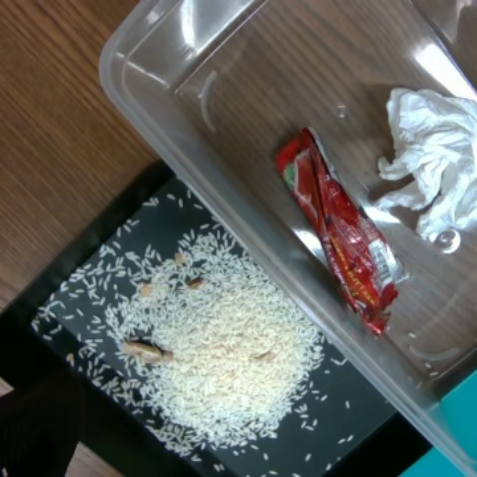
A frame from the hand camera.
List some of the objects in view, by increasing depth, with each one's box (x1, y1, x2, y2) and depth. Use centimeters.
- red snack wrapper: [277, 129, 403, 335]; 28.3 cm
- white rice pile: [106, 232, 322, 456]; 31.7 cm

